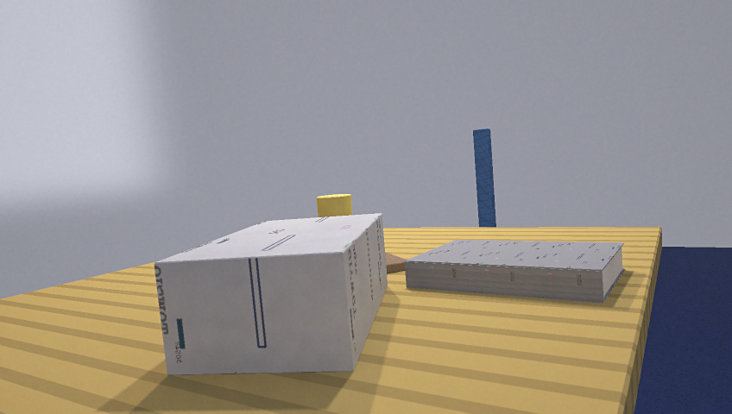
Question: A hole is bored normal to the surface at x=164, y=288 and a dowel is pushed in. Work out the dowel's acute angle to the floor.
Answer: Roughly 0°.

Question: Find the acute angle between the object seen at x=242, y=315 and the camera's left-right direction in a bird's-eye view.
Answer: Roughly 82°.

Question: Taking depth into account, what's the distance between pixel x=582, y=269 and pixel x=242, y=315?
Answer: Roughly 26.5cm.

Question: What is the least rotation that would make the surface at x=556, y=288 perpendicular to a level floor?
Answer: Roughly 0°.

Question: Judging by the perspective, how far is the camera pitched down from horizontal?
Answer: Roughly 5°.

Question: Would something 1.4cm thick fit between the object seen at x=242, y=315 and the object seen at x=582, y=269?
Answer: Yes.

